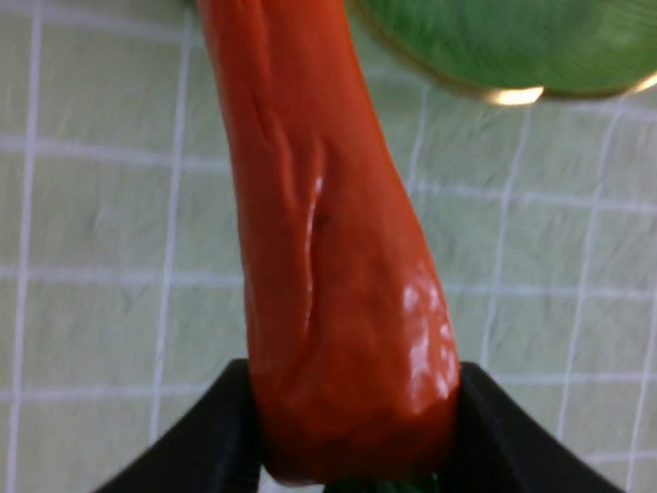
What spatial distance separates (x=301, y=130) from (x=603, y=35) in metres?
0.213

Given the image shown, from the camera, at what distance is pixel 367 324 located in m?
0.089

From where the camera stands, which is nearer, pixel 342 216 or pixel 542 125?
pixel 342 216

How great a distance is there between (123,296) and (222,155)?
0.063m

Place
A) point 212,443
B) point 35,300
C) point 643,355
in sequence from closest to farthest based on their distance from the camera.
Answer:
point 212,443
point 35,300
point 643,355

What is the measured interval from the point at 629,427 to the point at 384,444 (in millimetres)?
274

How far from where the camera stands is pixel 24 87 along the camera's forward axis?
20.7cm

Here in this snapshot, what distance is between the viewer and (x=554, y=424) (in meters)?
0.296

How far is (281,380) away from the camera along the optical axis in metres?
0.089

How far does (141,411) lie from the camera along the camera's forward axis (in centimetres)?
23.3

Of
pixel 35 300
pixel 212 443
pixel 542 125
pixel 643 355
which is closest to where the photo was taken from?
pixel 212 443

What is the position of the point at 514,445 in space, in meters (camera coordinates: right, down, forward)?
(0.025, 0.027, 0.083)

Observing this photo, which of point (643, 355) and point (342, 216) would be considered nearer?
point (342, 216)

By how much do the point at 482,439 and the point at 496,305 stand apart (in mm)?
197

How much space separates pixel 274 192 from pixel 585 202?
232mm

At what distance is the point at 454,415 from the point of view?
96mm

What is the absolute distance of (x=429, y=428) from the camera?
0.291 ft

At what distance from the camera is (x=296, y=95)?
9.6 cm

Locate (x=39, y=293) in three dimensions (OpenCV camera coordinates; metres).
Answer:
(-0.100, 0.016, 0.218)

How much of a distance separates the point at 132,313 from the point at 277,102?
0.154 meters

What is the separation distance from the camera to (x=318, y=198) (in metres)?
0.093

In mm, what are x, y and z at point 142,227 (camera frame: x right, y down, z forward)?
(-67, -7, 225)
